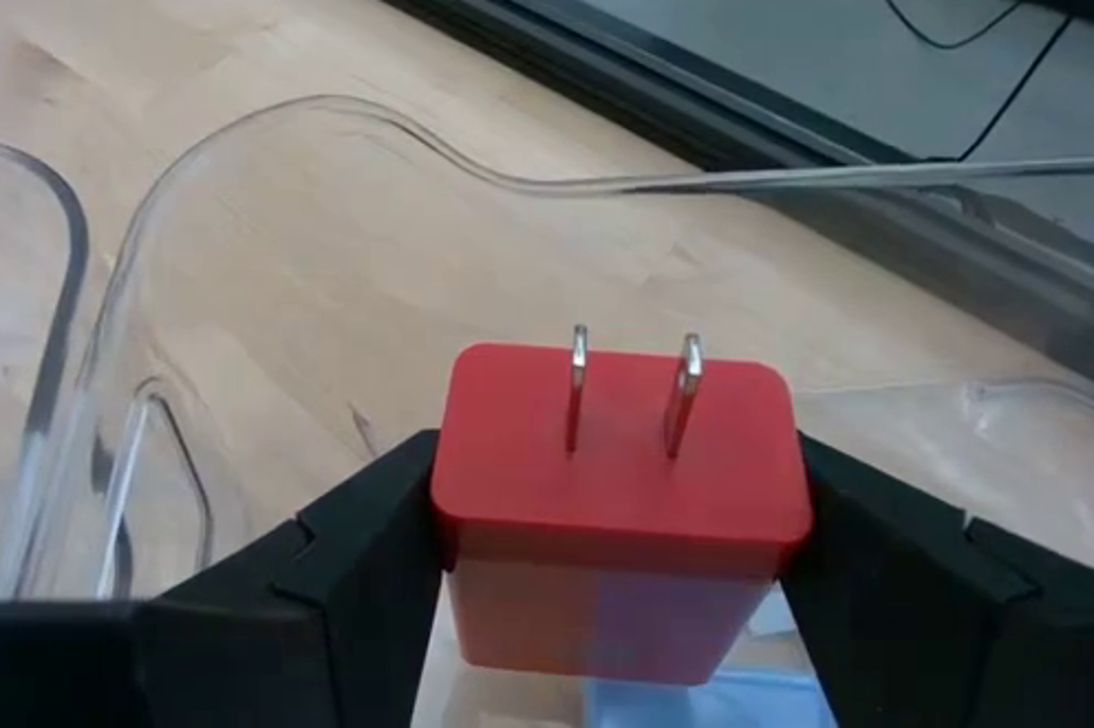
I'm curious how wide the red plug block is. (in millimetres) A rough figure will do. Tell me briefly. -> Around 44 millimetres across.
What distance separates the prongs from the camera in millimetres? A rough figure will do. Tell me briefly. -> It's roughly 82 millimetres from the lens.
